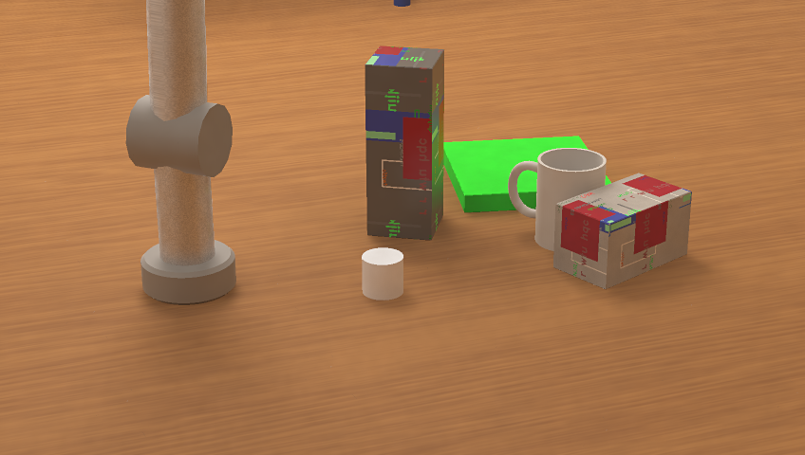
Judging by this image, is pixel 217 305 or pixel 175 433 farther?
pixel 217 305

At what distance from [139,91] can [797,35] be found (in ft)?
3.302

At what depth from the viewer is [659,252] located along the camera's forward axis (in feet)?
5.048

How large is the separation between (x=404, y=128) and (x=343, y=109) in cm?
45.4

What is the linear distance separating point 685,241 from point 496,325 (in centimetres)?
25.9

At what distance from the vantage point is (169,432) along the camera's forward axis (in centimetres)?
124.9

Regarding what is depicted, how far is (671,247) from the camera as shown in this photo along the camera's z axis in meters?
1.551

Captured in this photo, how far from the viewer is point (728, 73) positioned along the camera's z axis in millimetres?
2148

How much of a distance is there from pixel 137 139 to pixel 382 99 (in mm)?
270

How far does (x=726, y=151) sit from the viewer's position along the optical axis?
73.10 inches

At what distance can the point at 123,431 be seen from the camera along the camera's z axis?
1.250 m

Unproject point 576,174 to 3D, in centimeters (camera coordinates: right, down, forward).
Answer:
(17.8, -5.4, 154.3)

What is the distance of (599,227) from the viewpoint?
147.9 cm

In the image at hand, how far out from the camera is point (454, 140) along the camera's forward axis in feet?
6.217

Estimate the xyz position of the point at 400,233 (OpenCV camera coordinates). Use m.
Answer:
(-0.003, 0.007, 1.613)

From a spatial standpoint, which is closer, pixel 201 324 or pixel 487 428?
pixel 487 428

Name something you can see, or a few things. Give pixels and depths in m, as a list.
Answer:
- cylinder [383, 274]: 1.466 m
